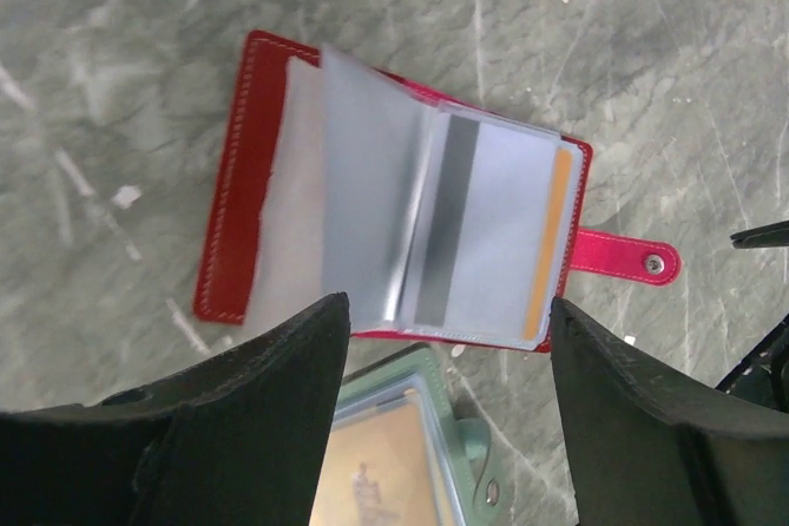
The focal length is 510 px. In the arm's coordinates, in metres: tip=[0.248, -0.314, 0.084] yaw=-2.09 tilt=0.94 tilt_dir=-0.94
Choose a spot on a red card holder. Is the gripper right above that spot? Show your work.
Red card holder: at (642, 261)
Going straight down, the gripper lands at: (383, 283)
Error right in the image ~ 0.127 m
Error up in the image ~ 0.005 m
Image right, in the arm's axes = (cos(yaw), sin(yaw)) = (cos(-2.09), sin(-2.09)) = (-0.496, -0.868)
Image up, in the arm's axes = (-sin(yaw), cos(yaw)) = (0.868, -0.496)
Move = error right * image right + error up * image up = 0.127 * (-0.496, -0.868) + 0.005 * (0.868, -0.496) = (-0.059, -0.113) m
Goal = tip + move = (0.248, -0.314) + (-0.059, -0.113) = (0.189, -0.427) m
Length of the move = sqrt((-0.059)**2 + (-0.113)**2) = 0.127 m
Lined up (within 0.02 m)? 0.127 >= 0.02, so no
